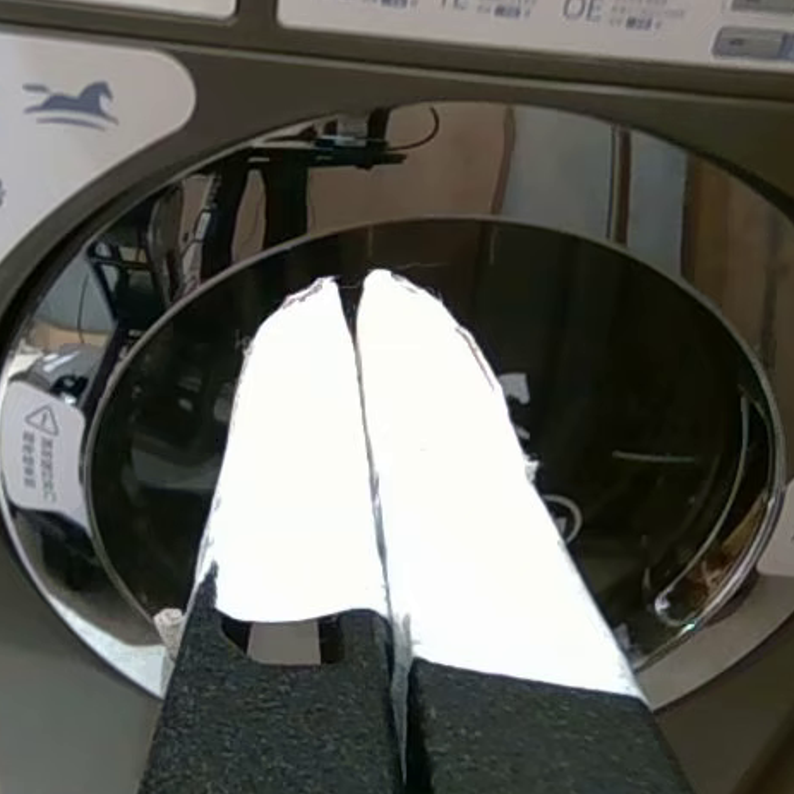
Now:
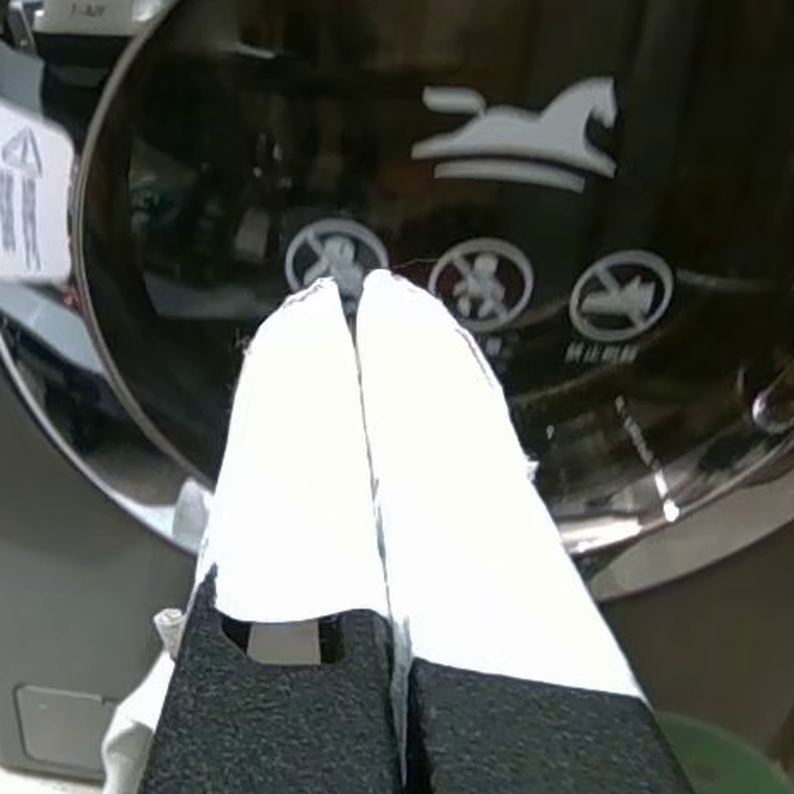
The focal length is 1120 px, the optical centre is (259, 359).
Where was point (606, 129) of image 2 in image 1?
[522, 406]
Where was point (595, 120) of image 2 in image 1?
[513, 403]
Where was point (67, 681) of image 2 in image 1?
out of view
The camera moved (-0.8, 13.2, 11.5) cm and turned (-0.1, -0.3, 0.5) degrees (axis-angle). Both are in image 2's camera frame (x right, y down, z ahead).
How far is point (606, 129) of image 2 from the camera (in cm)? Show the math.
Same point in image 1: (522, 406)
Lens distortion: small
With the camera's turn undone = (522, 406) rotated by (0.1, 0.3, -0.5) degrees = (529, 402)
Shift in y = 402 − 129 = 273 px
Pixels from centre = 402 − 359 = 43 px
Depth = (focal length × move down − pixels from centre × move ahead) ÷ shift = (1120 × 13.2 − 43 × 11.5) ÷ 273 = (14784 − 494.5) ÷ 273 = 14289.5 ÷ 273 = 52.3 cm
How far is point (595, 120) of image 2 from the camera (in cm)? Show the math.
Same point in image 1: (513, 403)
Lens distortion: small
With the camera's turn undone = (513, 403) rotated by (0.1, 0.3, -0.5) degrees = (520, 399)
Shift in y = 399 − 120 = 279 px
Pixels from centre = 399 − 359 = 40 px
Depth = (focal length × move down − pixels from centre × move ahead) ÷ shift = (1120 × 13.2 − 40 × 11.5) ÷ 279 = (14784 − 460) ÷ 279 = 14324 ÷ 279 = 51.3 cm
